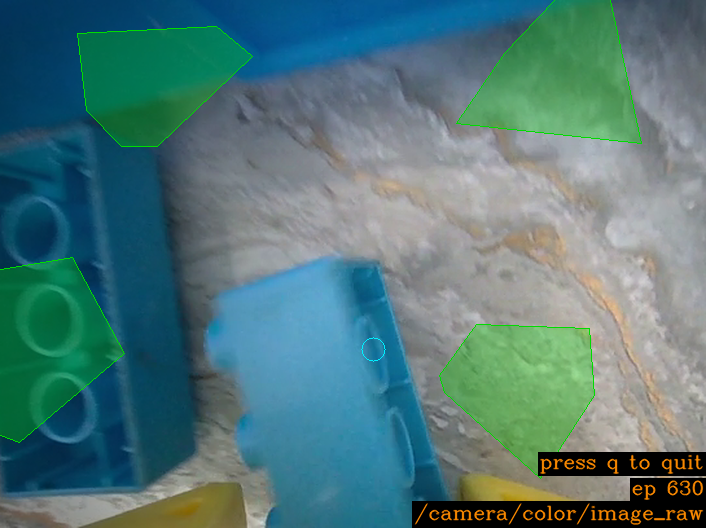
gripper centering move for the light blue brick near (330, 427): Left: 0 cm, up: 3 cm
